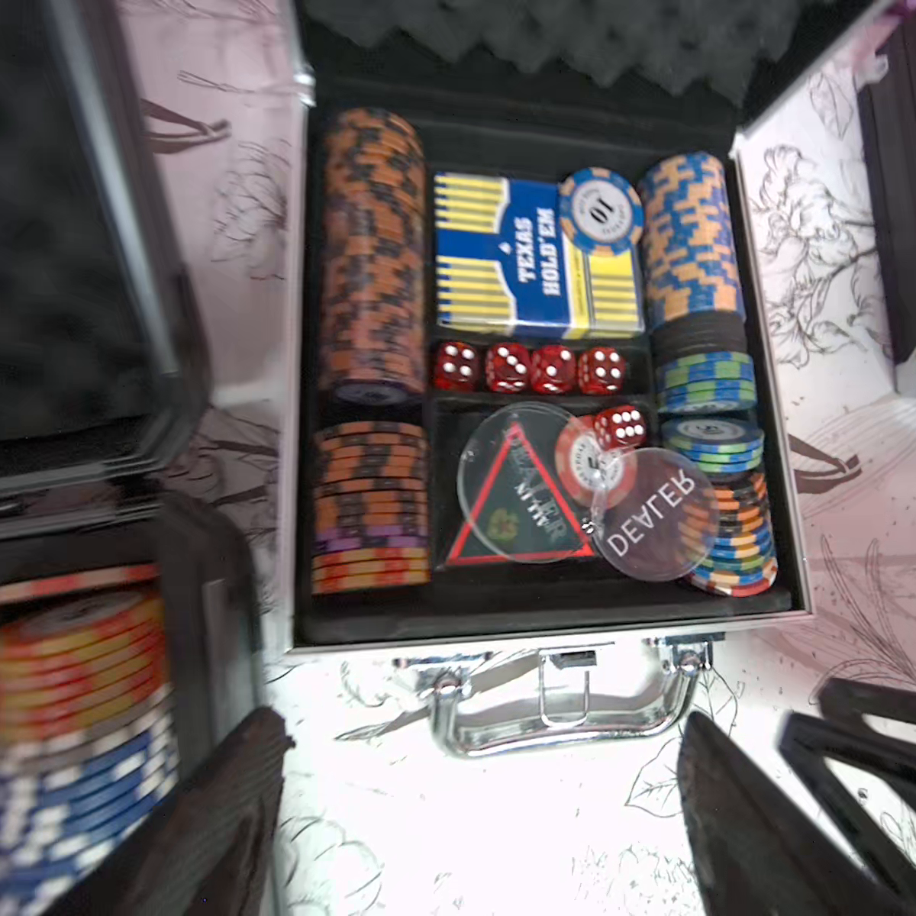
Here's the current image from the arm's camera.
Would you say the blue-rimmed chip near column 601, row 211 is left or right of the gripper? Right
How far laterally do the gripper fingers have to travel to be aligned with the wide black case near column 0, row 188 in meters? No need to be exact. 0.12 meters left
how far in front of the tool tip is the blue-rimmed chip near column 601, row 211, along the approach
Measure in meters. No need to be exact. 0.18 meters
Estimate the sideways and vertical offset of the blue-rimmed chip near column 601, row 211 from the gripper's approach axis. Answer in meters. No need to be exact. 0.05 meters right and 0.07 meters up
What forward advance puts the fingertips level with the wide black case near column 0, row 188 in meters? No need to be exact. 0.08 meters
